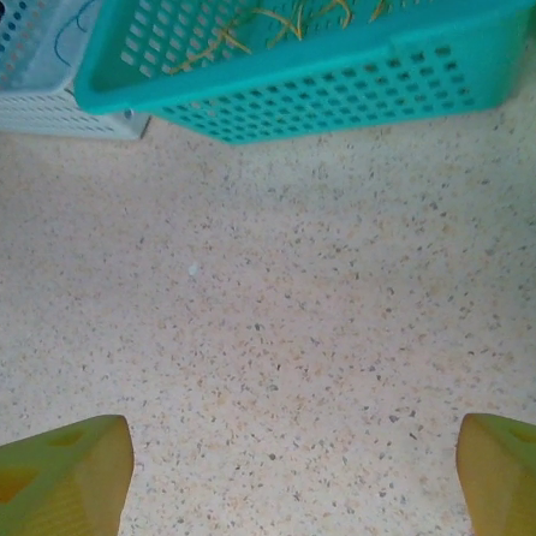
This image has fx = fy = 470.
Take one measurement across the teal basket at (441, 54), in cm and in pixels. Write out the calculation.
Real span ≈ 24.0 cm
Edge pixels: (84, 57), (520, 57)
Span in pixels = 520 - 84 = 436 px
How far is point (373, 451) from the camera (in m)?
0.228
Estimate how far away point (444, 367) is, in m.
0.225
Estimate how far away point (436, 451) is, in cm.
21.4
